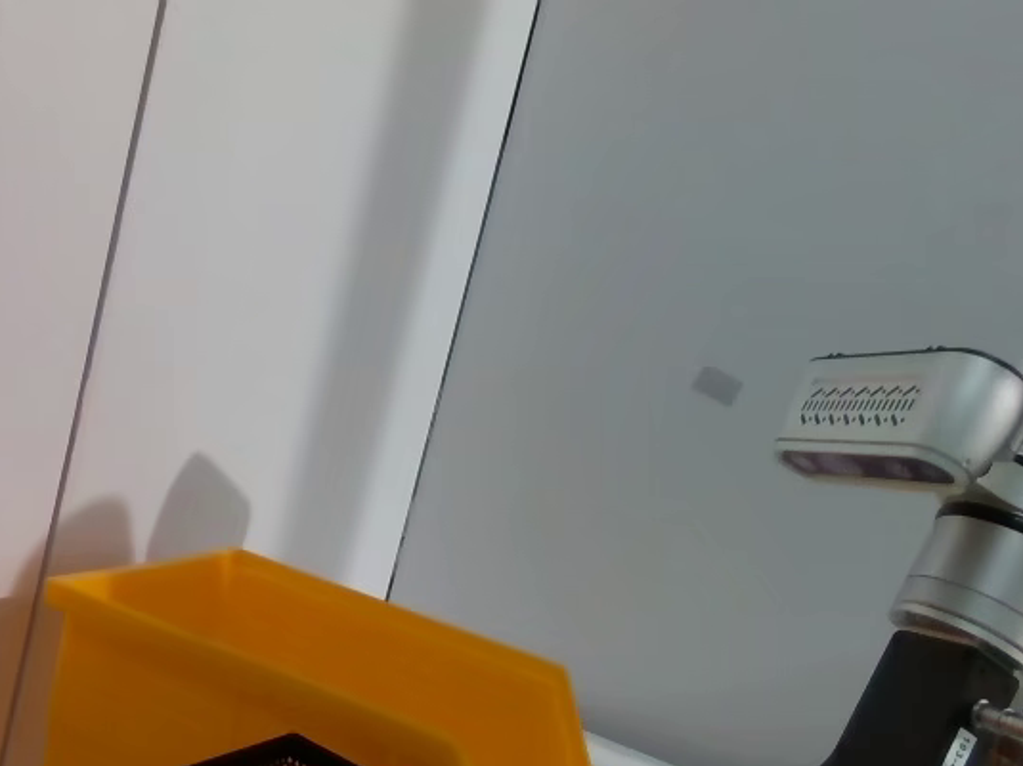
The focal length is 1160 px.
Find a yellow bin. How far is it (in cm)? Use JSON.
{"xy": [215, 654], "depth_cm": 43.7}
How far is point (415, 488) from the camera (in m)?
0.874
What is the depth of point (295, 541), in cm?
72.3
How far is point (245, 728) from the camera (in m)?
0.435
